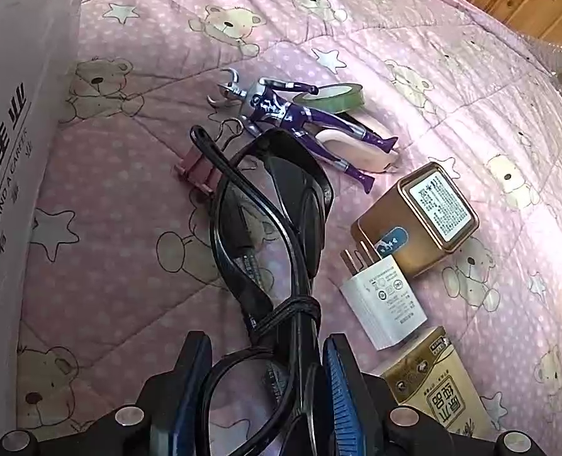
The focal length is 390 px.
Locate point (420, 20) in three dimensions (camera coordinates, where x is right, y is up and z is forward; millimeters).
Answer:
(180, 268, 424)

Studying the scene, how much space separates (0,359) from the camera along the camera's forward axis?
110 millimetres

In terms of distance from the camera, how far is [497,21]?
0.518 meters

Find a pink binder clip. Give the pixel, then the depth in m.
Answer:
(197, 172), 0.201 m

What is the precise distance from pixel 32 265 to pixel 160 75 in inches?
5.74

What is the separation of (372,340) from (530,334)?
15.8 cm

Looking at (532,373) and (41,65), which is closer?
(41,65)

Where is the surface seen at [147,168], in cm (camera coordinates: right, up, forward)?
(-7.2, 3.3, 19.8)

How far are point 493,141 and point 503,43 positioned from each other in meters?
0.360

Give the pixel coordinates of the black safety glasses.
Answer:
(266,382)

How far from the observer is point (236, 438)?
152 millimetres

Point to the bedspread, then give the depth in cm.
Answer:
(549, 194), 35.4 cm

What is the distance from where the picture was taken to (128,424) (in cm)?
7.0

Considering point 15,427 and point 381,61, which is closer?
point 15,427

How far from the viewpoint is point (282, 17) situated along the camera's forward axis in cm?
30.8

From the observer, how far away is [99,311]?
15.7cm

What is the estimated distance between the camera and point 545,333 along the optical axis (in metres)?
0.257

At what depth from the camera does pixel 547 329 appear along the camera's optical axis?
0.259m

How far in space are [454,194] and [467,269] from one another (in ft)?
0.241

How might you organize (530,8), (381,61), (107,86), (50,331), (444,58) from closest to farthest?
1. (50,331)
2. (107,86)
3. (381,61)
4. (444,58)
5. (530,8)
